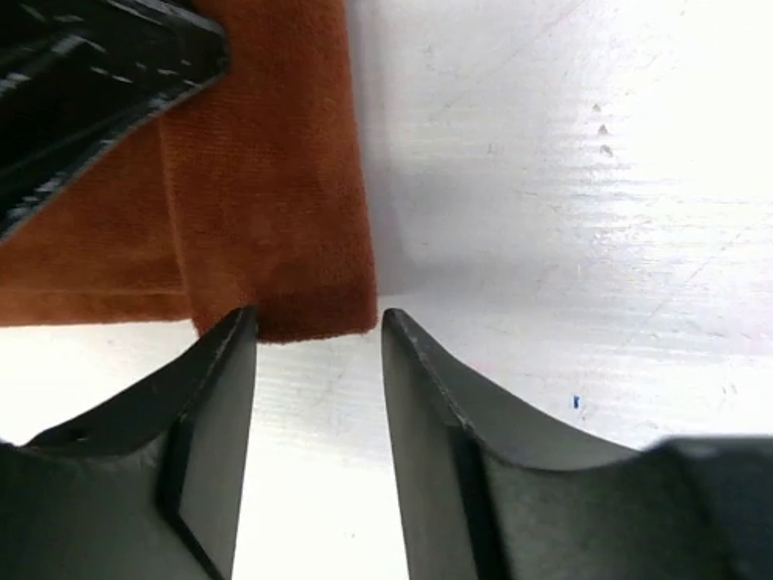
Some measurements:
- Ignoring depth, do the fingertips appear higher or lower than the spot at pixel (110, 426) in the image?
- The fingertips are higher in the image.
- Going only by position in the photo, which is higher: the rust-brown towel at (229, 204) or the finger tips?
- In the photo, the rust-brown towel at (229, 204) appears higher than the finger tips.
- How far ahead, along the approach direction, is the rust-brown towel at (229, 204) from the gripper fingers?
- Something like 2.6 centimeters.
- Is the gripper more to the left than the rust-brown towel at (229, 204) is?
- No.
